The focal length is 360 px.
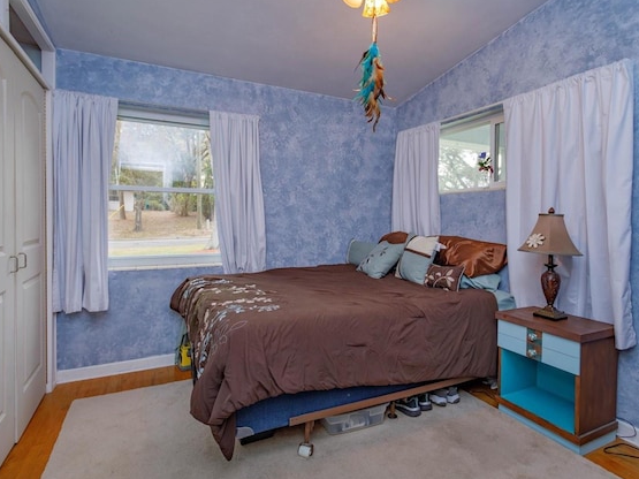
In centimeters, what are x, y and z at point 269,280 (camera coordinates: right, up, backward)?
(-40, -33, -286)

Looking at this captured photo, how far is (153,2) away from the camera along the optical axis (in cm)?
229

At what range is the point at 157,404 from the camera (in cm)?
239

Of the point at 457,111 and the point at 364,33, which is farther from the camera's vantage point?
the point at 457,111

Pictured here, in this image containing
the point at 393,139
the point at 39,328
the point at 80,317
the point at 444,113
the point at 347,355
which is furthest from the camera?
the point at 393,139

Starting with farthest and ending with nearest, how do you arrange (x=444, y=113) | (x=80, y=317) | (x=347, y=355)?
(x=444, y=113)
(x=80, y=317)
(x=347, y=355)

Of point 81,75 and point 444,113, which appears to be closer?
point 81,75

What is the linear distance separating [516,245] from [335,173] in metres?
1.85

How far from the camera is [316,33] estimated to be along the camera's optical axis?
2690mm

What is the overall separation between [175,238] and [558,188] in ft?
9.94

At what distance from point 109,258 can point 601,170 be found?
11.7 feet

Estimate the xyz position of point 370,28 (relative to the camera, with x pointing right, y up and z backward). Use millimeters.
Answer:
(369, 1541, -2630)

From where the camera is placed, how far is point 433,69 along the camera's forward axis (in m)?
3.29

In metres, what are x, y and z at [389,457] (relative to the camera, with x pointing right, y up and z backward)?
(0.36, -1.11, -1.84)

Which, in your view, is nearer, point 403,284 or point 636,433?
point 636,433

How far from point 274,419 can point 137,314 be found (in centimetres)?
177

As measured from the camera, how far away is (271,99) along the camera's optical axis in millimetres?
3432

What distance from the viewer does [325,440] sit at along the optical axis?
1981mm

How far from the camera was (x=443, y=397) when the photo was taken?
7.92 ft

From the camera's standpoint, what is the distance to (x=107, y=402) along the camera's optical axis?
2422mm

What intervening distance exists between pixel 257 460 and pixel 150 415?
0.87m

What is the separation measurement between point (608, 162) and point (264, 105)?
8.80 feet

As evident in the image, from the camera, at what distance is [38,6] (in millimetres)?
2264
